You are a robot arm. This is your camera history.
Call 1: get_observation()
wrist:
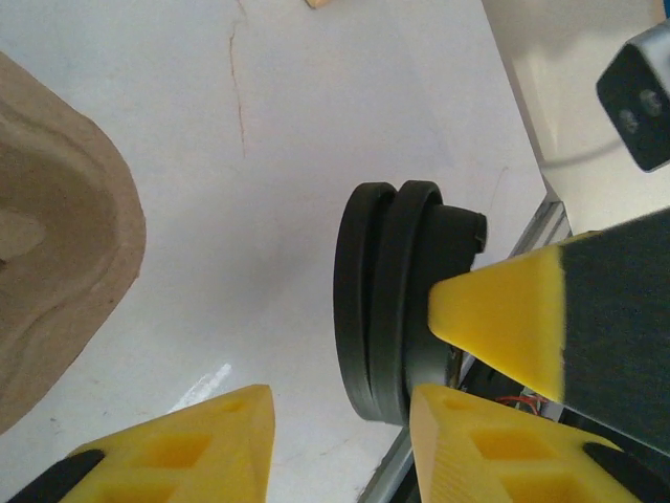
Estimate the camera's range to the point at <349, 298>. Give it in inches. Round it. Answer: Close to 5 inches.
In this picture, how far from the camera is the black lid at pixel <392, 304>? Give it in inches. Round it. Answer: It's 5 inches away.
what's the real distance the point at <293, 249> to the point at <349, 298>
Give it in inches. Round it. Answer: Around 5 inches.
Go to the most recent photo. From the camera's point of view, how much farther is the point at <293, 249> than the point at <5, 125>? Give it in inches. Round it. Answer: By about 5 inches.
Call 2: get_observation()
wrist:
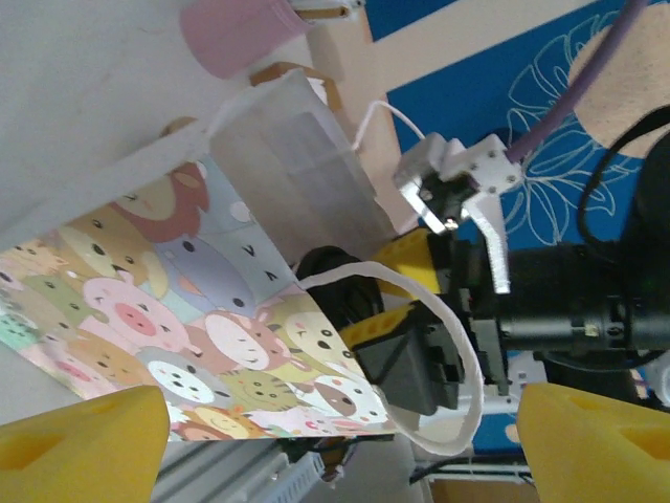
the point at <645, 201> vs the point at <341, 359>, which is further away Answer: The point at <341, 359> is further.
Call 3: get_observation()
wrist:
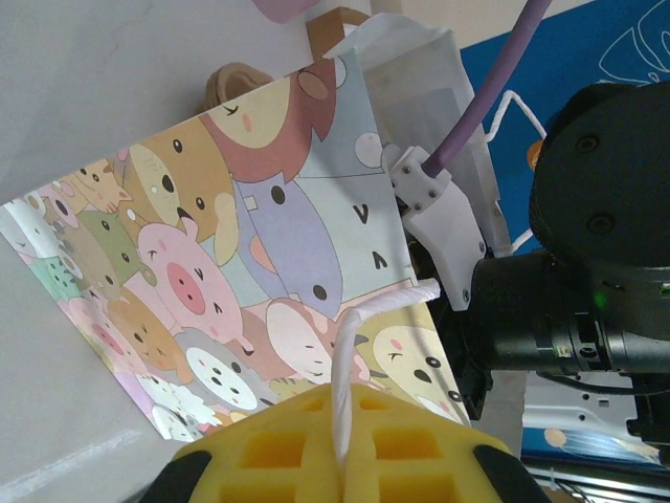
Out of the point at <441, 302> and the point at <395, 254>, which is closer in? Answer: The point at <395, 254>, it seems.
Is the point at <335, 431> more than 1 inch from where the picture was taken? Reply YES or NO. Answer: YES
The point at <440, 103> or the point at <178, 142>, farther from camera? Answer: Looks like the point at <440, 103>.
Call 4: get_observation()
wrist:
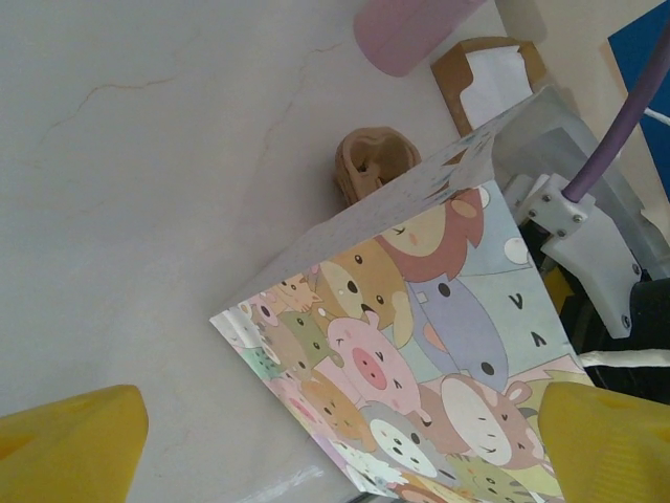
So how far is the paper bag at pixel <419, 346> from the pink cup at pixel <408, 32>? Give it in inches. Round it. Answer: Just about 17 inches.
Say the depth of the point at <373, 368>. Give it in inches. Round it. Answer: 8 inches.
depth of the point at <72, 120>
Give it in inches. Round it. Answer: Roughly 13 inches.
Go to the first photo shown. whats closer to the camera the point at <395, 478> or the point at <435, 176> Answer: The point at <395, 478> sits closer.
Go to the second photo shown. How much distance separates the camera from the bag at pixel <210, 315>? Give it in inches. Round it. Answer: It's about 8 inches away.
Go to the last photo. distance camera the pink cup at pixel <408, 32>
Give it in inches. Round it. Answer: The pink cup at pixel <408, 32> sits about 19 inches away.
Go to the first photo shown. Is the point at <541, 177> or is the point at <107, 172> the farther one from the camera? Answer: the point at <541, 177>
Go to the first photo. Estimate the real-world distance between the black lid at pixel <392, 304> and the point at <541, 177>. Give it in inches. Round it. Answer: Just about 16 inches.
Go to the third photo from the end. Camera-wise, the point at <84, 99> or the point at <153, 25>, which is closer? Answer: Looks like the point at <84, 99>.
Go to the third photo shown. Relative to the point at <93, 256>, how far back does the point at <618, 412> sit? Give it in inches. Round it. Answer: 5 inches more distance.
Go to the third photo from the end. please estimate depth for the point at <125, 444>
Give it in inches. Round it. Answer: Estimated at 3 inches.
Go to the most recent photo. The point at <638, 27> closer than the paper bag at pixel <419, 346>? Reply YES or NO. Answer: NO
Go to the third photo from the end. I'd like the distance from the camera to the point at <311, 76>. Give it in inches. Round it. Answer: It's about 31 inches away.
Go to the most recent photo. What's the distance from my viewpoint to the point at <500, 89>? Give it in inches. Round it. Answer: It's 25 inches away.
